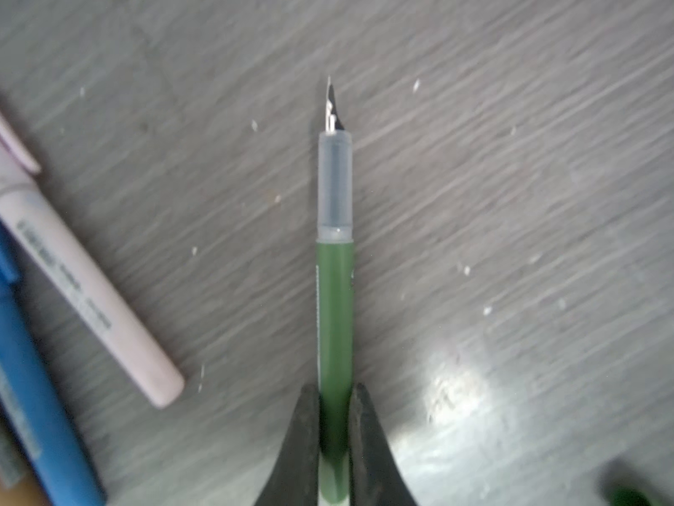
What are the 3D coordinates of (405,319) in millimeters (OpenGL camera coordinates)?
(22, -20, -93)

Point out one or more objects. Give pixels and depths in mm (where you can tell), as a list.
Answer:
- pale pink capped pen [61, 246]: 84 mm
- grey wood-grain tabletop [530, 175]: 88 mm
- slim green plastic marker pen [334, 307]

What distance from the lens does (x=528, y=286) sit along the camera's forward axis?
0.300 ft

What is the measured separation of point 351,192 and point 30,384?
11.8 centimetres

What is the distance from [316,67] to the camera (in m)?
0.086

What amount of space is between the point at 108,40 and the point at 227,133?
47 mm

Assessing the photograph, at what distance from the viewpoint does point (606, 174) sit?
8.8 centimetres

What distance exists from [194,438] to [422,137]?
121 mm

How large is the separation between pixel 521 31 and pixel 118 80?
12.6 cm

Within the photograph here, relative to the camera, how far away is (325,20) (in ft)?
0.278

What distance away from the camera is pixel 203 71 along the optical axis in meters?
0.086

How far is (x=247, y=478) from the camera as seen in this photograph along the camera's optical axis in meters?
0.099

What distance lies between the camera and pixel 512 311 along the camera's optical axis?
0.092 meters

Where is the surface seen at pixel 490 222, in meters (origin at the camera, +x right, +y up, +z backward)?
(0.048, 0.009, -0.090)

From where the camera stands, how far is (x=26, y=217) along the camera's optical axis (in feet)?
0.270
